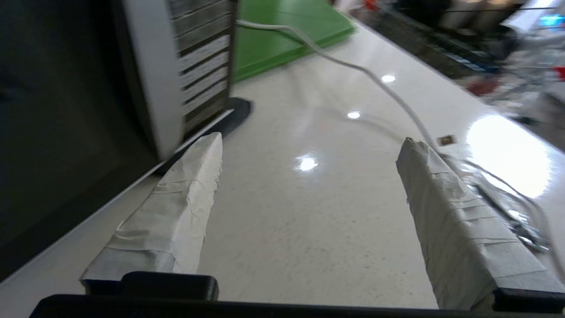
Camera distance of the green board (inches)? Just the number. 22.2
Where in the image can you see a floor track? No floor track in this image.
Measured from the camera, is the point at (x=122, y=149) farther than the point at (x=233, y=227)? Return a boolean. False
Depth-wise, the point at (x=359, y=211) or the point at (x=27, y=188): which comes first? point at (x=27, y=188)
